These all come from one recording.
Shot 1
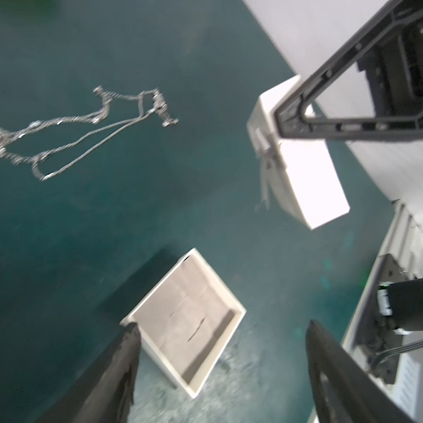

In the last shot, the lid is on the right.
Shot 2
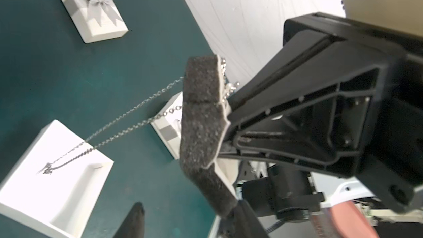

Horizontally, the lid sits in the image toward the left.
